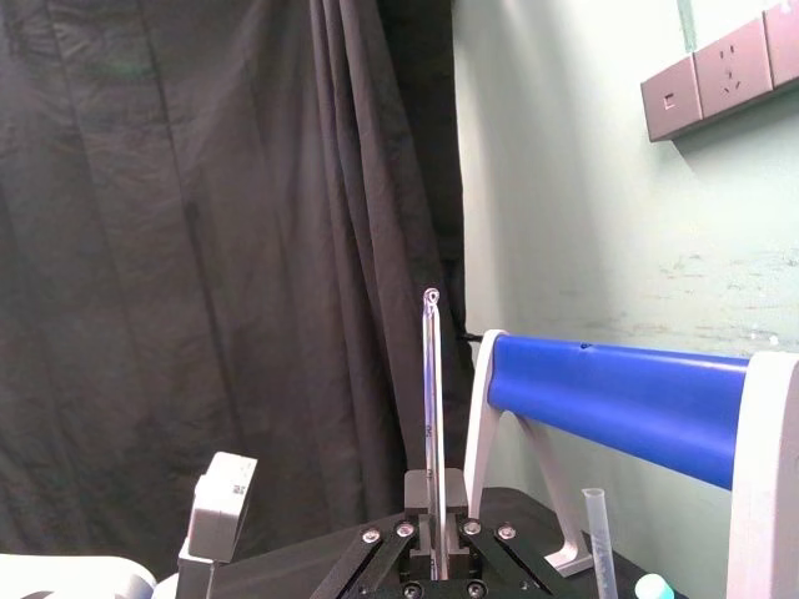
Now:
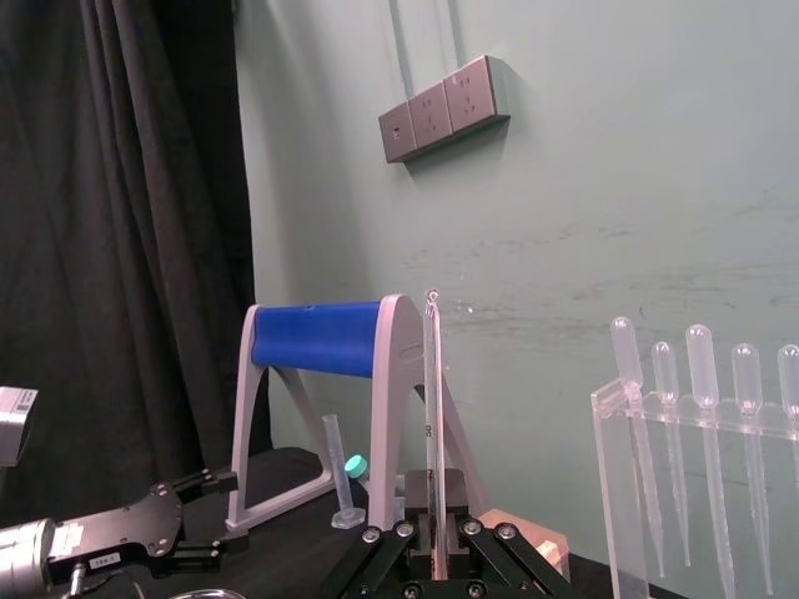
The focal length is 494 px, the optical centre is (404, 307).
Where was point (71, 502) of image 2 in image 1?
[287, 495]
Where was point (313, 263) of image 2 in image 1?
[533, 267]
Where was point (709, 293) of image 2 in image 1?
out of view
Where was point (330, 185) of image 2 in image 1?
[560, 175]
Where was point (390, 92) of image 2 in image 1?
[660, 49]
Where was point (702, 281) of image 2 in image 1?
out of view
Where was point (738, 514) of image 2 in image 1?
out of view
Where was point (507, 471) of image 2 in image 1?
out of view
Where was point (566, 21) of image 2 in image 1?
out of view
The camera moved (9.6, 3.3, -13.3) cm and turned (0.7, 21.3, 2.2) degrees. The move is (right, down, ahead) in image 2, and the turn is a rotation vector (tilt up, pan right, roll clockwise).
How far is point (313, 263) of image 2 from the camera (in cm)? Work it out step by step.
In image 1: (533, 267)
Lens distortion: small
With the camera's turn undone = (533, 267) rotated by (-0.7, -21.3, -2.2) degrees = (345, 273)
Disparity in x = 345 - 313 = 32 px
Pixels from centre = 345 - 404 = -59 px
Depth = (focal length * move right - pixels from centre * move ahead) / disparity = (494 * 9.6 - (-59) * (-13.3)) / 32 = (4742.4 - 784.7) / 32 = 3957.7 / 32 = 123.7 cm
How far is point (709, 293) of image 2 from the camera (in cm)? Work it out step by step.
In image 1: out of view, so can't triangulate
Depth by eye ≈ 57.2 cm
